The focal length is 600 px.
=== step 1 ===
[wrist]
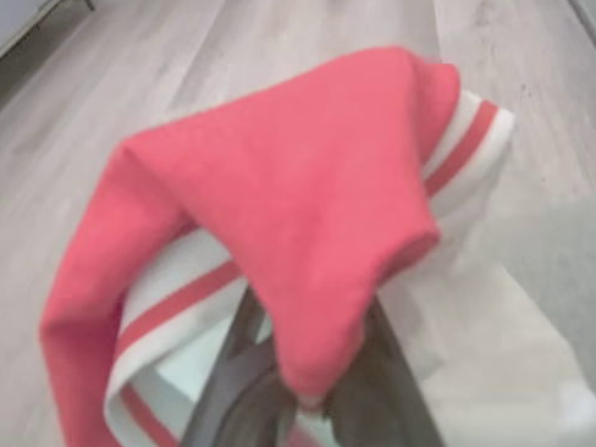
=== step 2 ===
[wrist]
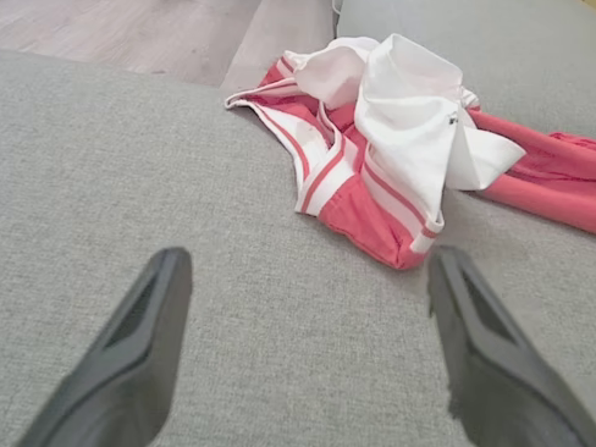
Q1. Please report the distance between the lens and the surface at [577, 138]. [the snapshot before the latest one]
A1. Along the camera's viewing axis, the surface at [577, 138] is 0.97 meters out.

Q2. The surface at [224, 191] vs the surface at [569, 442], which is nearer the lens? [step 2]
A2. Between the surface at [224, 191] and the surface at [569, 442], the one closer to the camera is the surface at [569, 442].

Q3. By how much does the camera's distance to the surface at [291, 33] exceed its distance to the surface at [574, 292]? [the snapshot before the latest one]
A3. Subtracting the depth of the surface at [574, 292] from that of the surface at [291, 33] gives 1.39 meters.

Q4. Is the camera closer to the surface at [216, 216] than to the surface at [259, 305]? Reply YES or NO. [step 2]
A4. NO

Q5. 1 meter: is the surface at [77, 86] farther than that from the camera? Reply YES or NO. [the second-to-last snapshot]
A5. YES

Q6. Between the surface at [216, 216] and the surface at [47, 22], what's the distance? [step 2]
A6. The vector from the surface at [216, 216] to the surface at [47, 22] has a length of 1.47 meters.

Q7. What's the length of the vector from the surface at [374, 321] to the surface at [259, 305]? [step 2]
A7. In the real scene, the surface at [374, 321] and the surface at [259, 305] are separated by 0.05 meters, point to point.

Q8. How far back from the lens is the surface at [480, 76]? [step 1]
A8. The distance between the camera and the surface at [480, 76] comes out to 1.20 meters.

